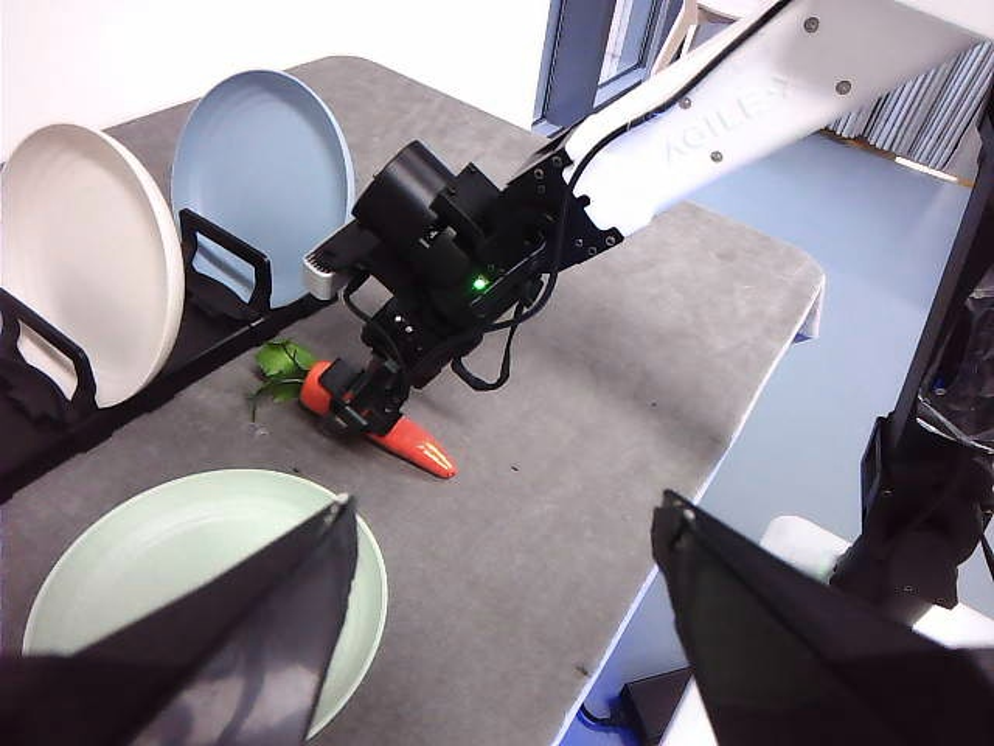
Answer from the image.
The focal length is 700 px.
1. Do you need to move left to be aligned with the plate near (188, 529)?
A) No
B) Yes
B
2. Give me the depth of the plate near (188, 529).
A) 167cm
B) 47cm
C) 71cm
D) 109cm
B
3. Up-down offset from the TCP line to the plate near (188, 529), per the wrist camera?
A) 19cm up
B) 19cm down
B
